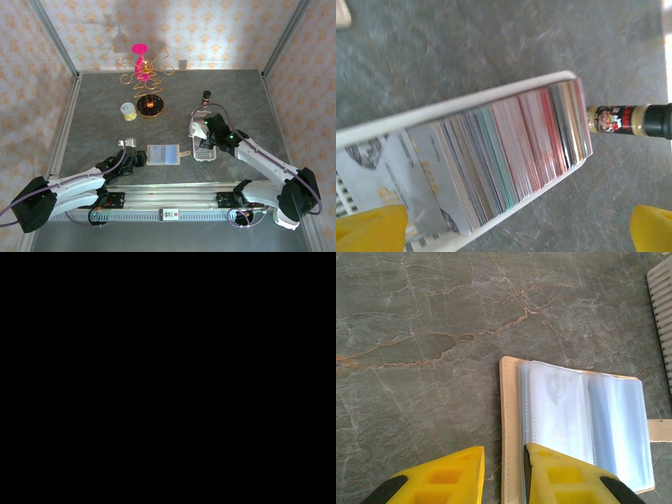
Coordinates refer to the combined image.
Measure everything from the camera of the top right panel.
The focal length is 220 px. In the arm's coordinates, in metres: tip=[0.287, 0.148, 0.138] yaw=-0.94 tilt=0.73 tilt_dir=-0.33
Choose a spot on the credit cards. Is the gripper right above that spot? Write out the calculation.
Credit cards: pixel (522, 146)
Going straight down, the gripper lands at: (458, 179)
Offset right in the image ~ 0.056 m
Offset up in the image ~ 0.019 m
Image right, in the arm's axes = (cos(yaw), sin(yaw)) = (cos(-0.94), sin(-0.94)) = (0.590, -0.808)
Image up, in the arm's axes = (-sin(yaw), cos(yaw)) = (0.808, 0.590)
Move = offset right * image right + offset up * image up = 0.056 * (0.590, -0.808) + 0.019 * (0.808, 0.590) = (0.048, -0.034) m
New position = tip + move = (0.287, 0.148) + (0.048, -0.034) = (0.335, 0.114) m
Distance to move = sqrt(0.048**2 + (-0.034)**2) = 0.059 m
Lined up (within 0.02 m)? 0.059 >= 0.02, so no
